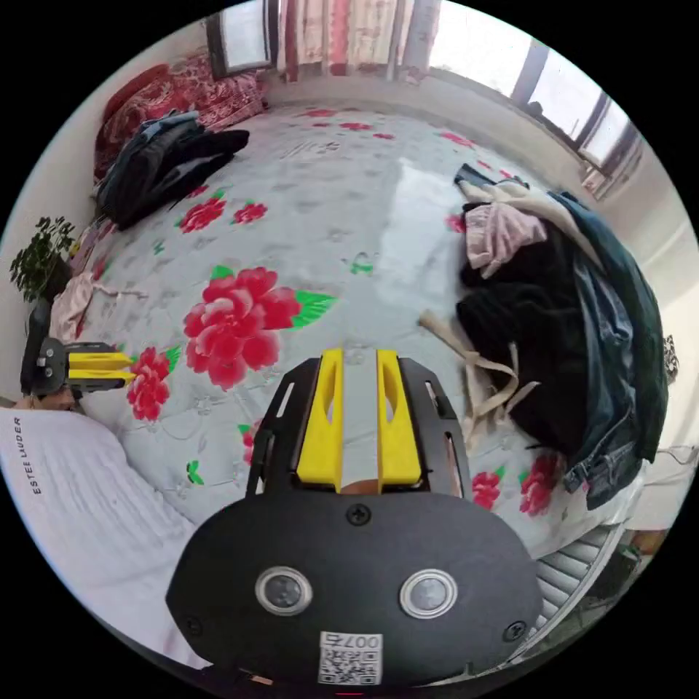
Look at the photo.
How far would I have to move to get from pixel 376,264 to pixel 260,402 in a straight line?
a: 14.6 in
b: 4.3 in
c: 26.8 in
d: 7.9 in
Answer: a
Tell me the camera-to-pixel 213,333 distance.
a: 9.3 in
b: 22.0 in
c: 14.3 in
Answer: c
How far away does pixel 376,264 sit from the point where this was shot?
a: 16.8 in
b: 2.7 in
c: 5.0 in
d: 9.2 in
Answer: a
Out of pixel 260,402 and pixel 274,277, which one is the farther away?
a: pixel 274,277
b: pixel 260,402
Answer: a
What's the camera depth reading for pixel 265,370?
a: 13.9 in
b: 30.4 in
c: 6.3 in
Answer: a
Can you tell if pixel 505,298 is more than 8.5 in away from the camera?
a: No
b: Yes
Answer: b
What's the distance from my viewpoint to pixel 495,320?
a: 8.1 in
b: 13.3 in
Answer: b
